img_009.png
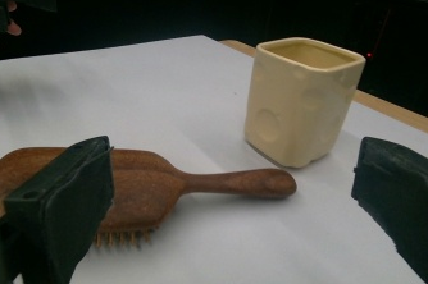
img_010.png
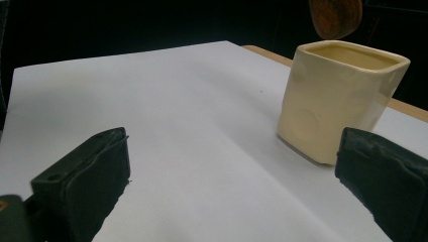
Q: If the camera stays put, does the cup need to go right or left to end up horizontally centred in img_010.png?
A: Left.
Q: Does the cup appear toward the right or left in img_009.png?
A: Right.
